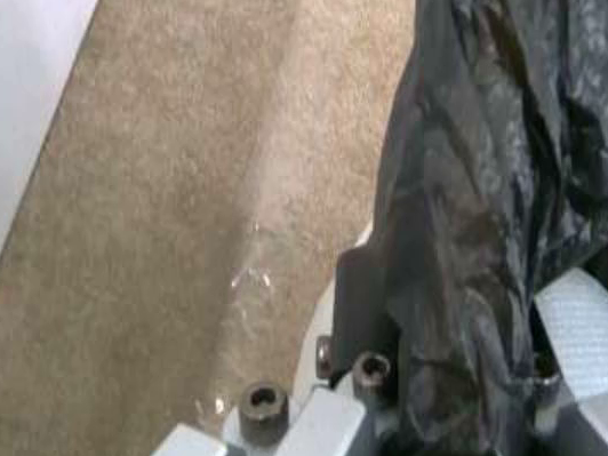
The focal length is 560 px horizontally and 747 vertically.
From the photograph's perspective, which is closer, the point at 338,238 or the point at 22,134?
the point at 22,134

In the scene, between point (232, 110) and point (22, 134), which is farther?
point (232, 110)

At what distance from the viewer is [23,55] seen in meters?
0.358

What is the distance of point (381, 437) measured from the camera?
9.3 cm

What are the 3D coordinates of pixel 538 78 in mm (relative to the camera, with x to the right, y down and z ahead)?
(41, -19, 93)

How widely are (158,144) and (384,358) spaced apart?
1.166 ft

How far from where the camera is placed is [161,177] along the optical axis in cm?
42.3

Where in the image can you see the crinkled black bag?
(553, 93)

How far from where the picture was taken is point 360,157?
0.457 metres

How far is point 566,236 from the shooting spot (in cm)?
9.8

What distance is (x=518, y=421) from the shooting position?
3.38 inches

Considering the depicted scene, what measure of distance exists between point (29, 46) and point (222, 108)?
0.446ft

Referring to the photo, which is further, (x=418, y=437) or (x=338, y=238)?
(x=338, y=238)

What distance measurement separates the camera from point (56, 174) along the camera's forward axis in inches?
16.13

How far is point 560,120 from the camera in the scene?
0.306 feet

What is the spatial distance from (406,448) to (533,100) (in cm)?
4.9

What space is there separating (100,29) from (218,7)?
0.304ft

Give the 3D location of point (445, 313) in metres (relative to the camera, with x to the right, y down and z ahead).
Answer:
(0.024, 0.011, 0.091)
